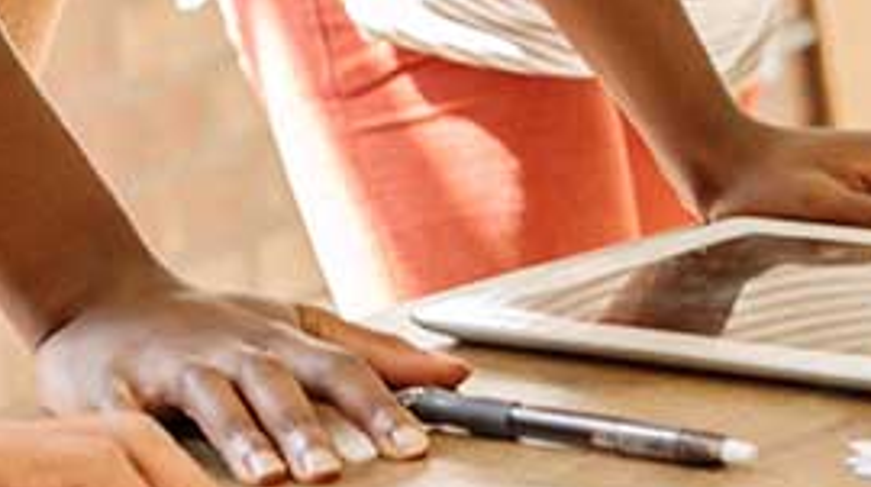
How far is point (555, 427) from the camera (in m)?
1.389
